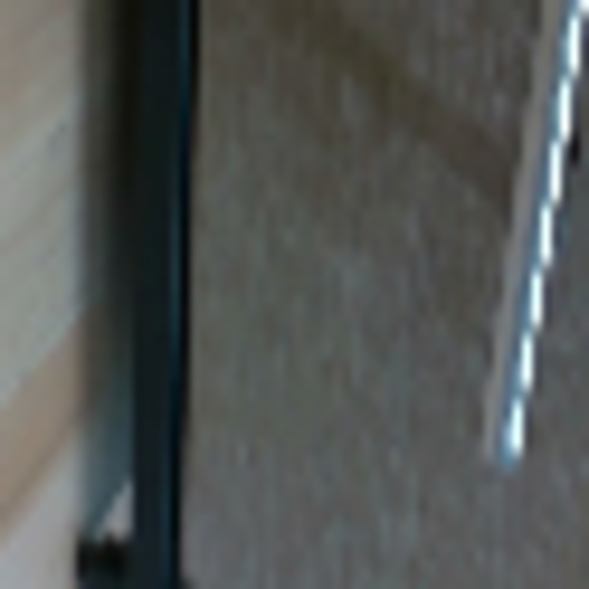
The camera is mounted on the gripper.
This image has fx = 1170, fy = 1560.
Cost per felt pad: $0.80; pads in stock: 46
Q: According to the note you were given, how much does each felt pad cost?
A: Each felt pad costs $0.80.
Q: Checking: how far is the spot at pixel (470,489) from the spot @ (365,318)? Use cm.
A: 4.4 centimetres.
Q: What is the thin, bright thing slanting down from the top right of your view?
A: It is a long, thin, shiny strip with a bright white, glinting edge.
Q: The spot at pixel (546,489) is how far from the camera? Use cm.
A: 30.8 centimetres.
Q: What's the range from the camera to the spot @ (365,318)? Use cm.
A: 31.6 centimetres.
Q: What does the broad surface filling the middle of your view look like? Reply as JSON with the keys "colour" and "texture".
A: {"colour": "greyish brown", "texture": "fine, streaky grain"}
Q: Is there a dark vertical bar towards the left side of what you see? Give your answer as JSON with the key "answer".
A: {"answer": "yes"}
